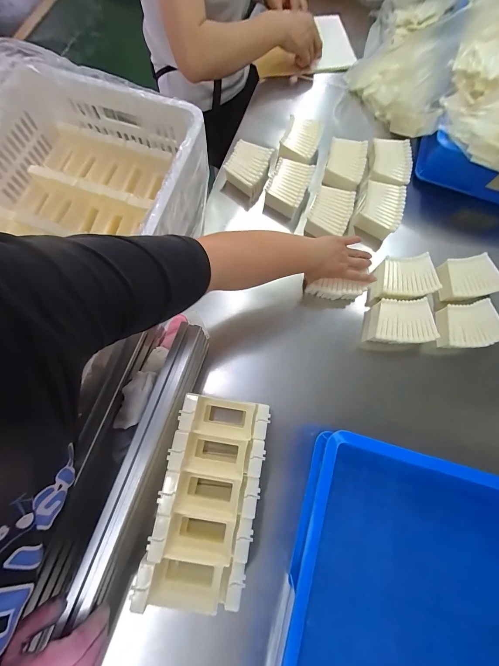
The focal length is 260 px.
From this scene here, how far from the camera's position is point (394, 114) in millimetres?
634

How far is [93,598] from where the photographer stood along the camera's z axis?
29.3 cm

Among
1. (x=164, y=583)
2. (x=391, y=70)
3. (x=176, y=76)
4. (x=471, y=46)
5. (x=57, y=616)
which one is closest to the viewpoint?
(x=57, y=616)

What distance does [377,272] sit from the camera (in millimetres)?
531

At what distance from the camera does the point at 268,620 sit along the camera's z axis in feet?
1.285

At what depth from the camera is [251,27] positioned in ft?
2.000

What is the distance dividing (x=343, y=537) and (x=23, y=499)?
1.415 feet

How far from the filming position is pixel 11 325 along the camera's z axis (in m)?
0.157

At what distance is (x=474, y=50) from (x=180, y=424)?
0.863m

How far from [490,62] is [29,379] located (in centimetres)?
84.9

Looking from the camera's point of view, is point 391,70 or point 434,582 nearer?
point 434,582

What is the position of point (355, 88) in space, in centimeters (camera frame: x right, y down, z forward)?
(27.2, -62.7, 67.6)

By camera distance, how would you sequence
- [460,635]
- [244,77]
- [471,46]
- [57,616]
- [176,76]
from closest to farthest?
[57,616], [460,635], [471,46], [176,76], [244,77]

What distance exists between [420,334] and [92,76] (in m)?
0.755

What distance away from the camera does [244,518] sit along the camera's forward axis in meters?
0.357

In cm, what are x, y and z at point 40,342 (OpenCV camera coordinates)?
(-13.7, 0.6, 17.3)

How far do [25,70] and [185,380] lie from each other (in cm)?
62.4

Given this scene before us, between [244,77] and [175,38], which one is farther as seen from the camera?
[244,77]

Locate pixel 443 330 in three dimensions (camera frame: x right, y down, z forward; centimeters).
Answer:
(36.1, -0.4, 48.9)

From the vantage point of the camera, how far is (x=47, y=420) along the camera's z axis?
21.0 centimetres

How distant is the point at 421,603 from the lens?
40.9 centimetres

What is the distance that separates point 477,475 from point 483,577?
0.201 meters
